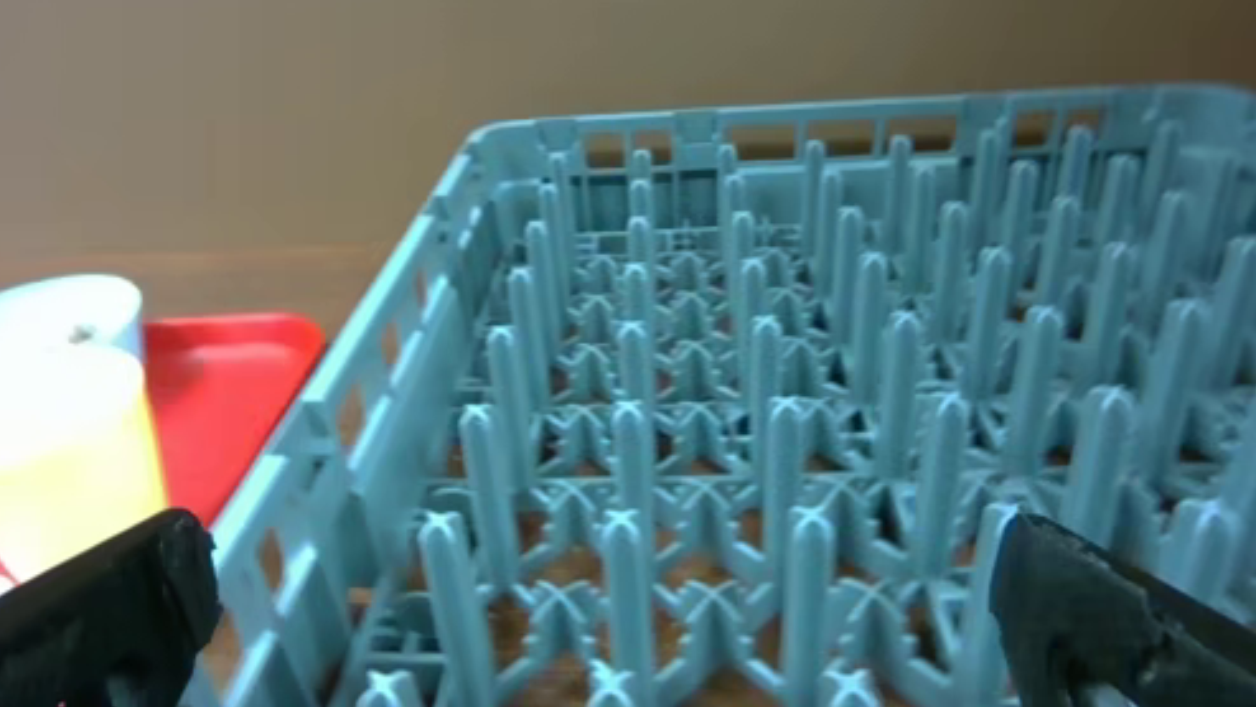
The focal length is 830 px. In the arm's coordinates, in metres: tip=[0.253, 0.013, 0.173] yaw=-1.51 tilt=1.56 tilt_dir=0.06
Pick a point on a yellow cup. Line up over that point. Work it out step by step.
Yellow cup: at (36, 443)
Going straight down, the gripper lands: below the image
Offset right in the image ~ -0.234 m
Offset up in the image ~ 0.188 m
Image right, in the arm's axes = (cos(yaw), sin(yaw)) = (cos(-1.51), sin(-1.51)) = (0.061, -0.998)
Image up, in the arm's axes = (-sin(yaw), cos(yaw)) = (0.998, 0.061)
Move = offset right * image right + offset up * image up = -0.234 * (0.061, -0.998) + 0.188 * (0.998, 0.061) = (0.173, 0.245) m
Target = tip + move = (0.253, 0.013) + (0.173, 0.245) = (0.426, 0.258) m
Length of the move = sqrt(0.173**2 + 0.245**2) = 0.300 m
Lined up before the move (within 0.02 m)? 0.300 >= 0.02, so no
